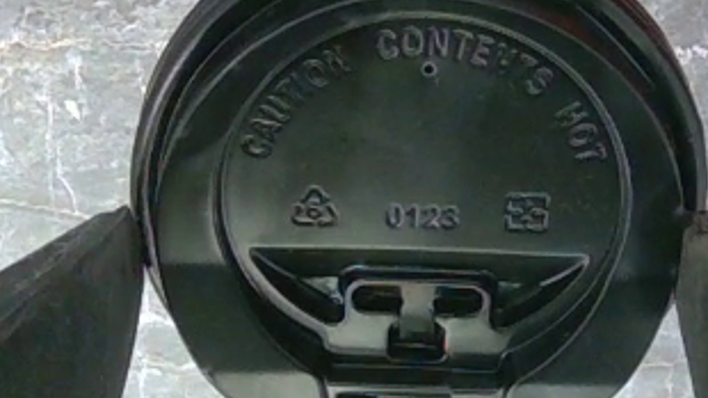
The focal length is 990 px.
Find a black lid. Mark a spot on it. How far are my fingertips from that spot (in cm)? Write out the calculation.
Where the fingertips would meet: pixel (404, 231), depth ≈ 15.0 cm
Black lid: pixel (416, 168), depth ≈ 14.2 cm
Ahead = object depth - fingertip depth = 14.2 - 15.0 = -0.8 cm
Right of the fingertips ≈ 0.2 cm
Down from the fingertips ≈ -1.0 cm
Distance = sqrt(ahead^2 + right^2 + down^2) = sqrt((-0.8)^2 + 0.2^2 + (-1.0)^2) = 1.3 cm
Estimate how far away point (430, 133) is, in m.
0.140
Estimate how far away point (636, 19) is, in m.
0.142
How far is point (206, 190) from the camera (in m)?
0.143
